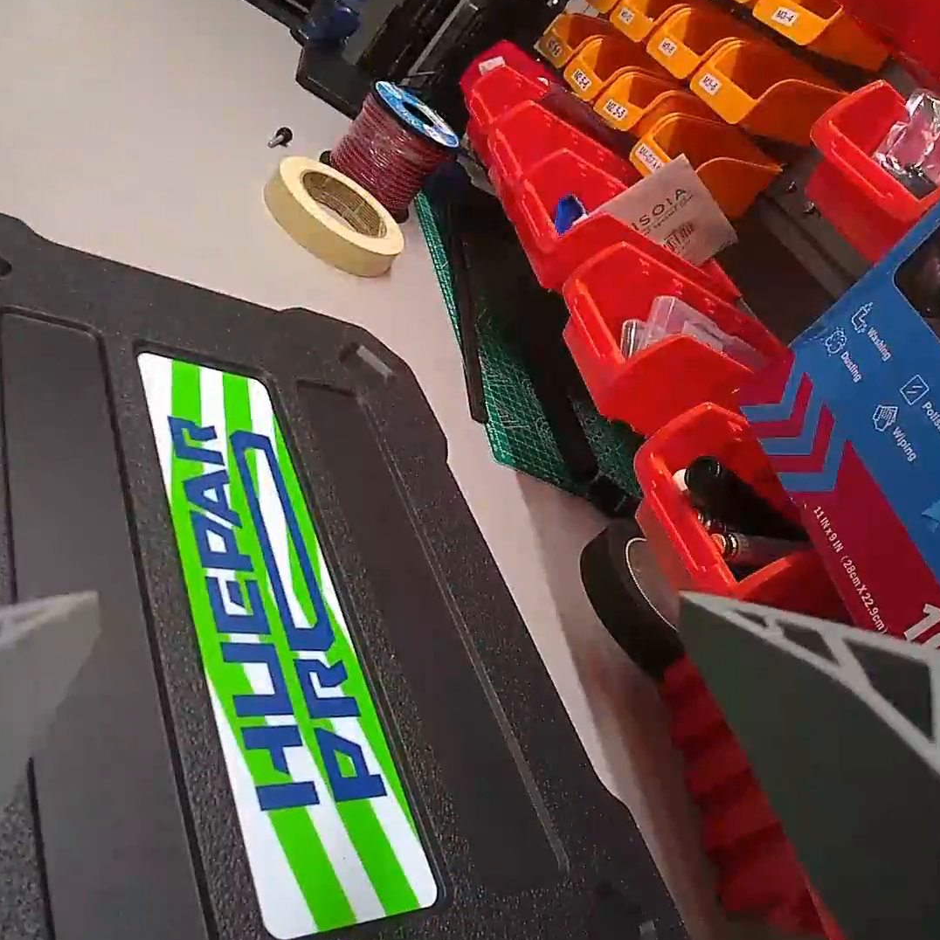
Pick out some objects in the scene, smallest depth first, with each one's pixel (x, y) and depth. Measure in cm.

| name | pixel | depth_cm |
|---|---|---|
| red plastic bin | [644, 390] | 48.3 |
| yellow plastic bin | [733, 170] | 65.7 |
| beige masking tape roll | [327, 212] | 66.5 |
| yellow plastic bin | [759, 87] | 68.6 |
| yellow plastic bin | [685, 35] | 74.7 |

